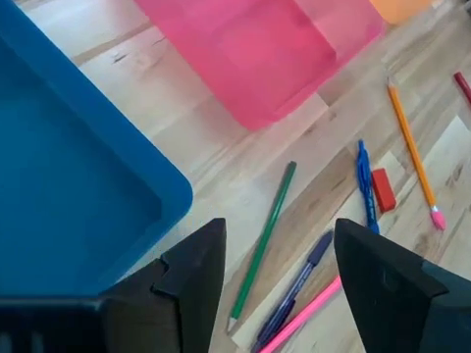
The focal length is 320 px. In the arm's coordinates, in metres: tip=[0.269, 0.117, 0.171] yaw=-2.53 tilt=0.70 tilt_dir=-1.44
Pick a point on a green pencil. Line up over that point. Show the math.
Green pencil: at (264, 236)
Spot straight below the gripper: (192, 252)
Gap right in the image ≈ 0.068 m
Gap up in the image ≈ 0.016 m
Image right, in the arm's axes = (cos(yaw), sin(yaw)) = (cos(-2.53), sin(-2.53)) = (-0.819, -0.574)
Image up, in the arm's axes = (-sin(yaw), cos(yaw)) = (0.574, -0.819)
Move = gap right × image right + gap up × image up = 0.068 × (-0.819, -0.574) + 0.016 × (0.574, -0.819) = (-0.047, -0.052) m
Goal = tip + move = (0.269, 0.117) + (-0.047, -0.052) = (0.222, 0.065) m
Length of the move = √((-0.047)² + (-0.052)²) = 0.070 m
Lined up before moving (within 0.02 m)? 0.070 ≥ 0.02, so no
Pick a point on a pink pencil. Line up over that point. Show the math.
Pink pencil: at (306, 313)
Spot straight below the gripper: (192, 252)
Gap right in the image ≈ 0.111 m
Gap up in the image ≈ -0.056 m
Image right, in the arm's axes = (cos(yaw), sin(yaw)) = (cos(-2.53), sin(-2.53)) = (-0.819, -0.574)
Image up, in the arm's axes = (-sin(yaw), cos(yaw)) = (0.574, -0.819)
Move = gap right × image right + gap up × image up = 0.111 × (-0.819, -0.574) + (-0.056) × (0.574, -0.819) = (-0.123, -0.018) m
Goal = tip + move = (0.269, 0.117) + (-0.123, -0.018) = (0.146, 0.099) m
Length of the move = √((-0.123)² + (-0.018)²) = 0.124 m
Lined up before moving (within 0.02 m)? 0.124 ≥ 0.02, so no
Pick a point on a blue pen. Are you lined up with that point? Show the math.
Blue pen: at (365, 185)
Spot straight below the gripper: (192, 252)
Gap right in the image ≈ 0.192 m
Gap up in the image ≈ 0.075 m
Image right, in the arm's axes = (cos(yaw), sin(yaw)) = (cos(-2.53), sin(-2.53)) = (-0.819, -0.574)
Image up, in the arm's axes = (-sin(yaw), cos(yaw)) = (0.574, -0.819)
Move = gap right × image right + gap up × image up = 0.192 × (-0.819, -0.574) + 0.075 × (0.574, -0.819) = (-0.114, -0.172) m
Goal = tip + move = (0.269, 0.117) + (-0.114, -0.172) = (0.155, -0.055) m
Length of the move = √((-0.114)² + (-0.172)²) = 0.206 m
Lined up (within 0.02 m)? 0.206 ≥ 0.02, so no
